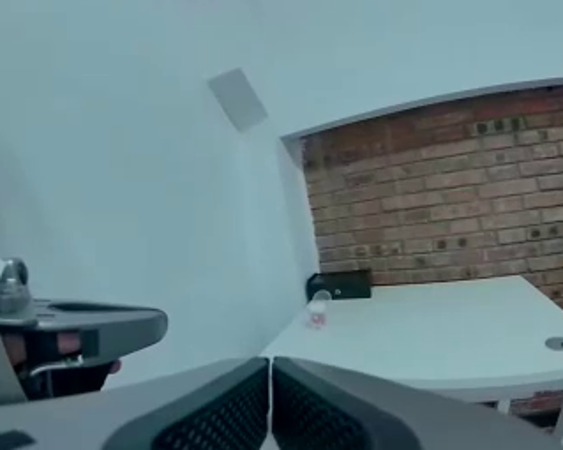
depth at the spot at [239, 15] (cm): 99.7
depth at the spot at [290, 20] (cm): 94.2
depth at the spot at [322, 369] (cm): 9.3
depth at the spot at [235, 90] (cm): 90.3
